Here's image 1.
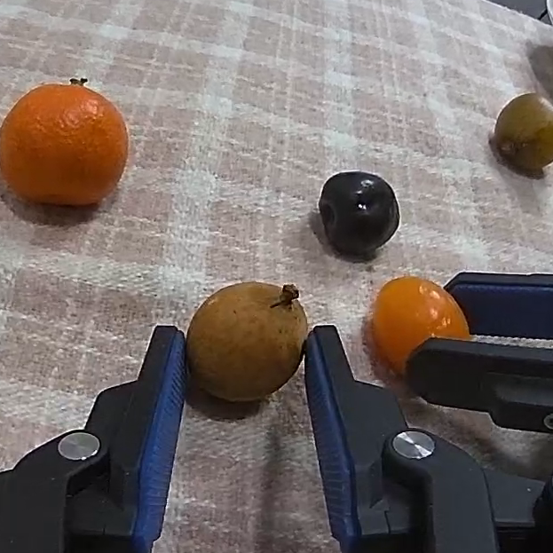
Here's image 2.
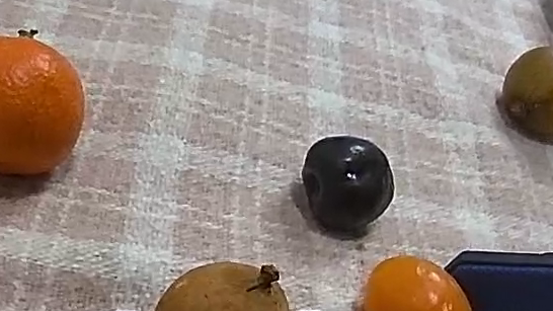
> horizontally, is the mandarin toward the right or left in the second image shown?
left
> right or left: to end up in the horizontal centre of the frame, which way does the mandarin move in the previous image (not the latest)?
right
